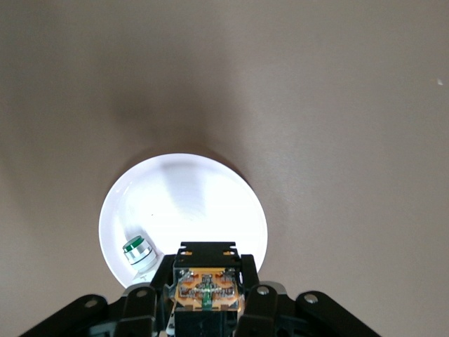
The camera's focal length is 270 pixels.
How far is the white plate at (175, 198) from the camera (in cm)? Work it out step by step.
True span ≈ 17.7 cm
Edges: (99, 226), (261, 206)
Apparent span = √((261 - 99)² + (226 - 206)²) = 163 px
Distance from the camera = focal length · true span / apparent span = 270 · 17.7 / 163 = 29.3 cm
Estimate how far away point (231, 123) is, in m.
0.288
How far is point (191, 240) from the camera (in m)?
0.307
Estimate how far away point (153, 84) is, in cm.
28.2
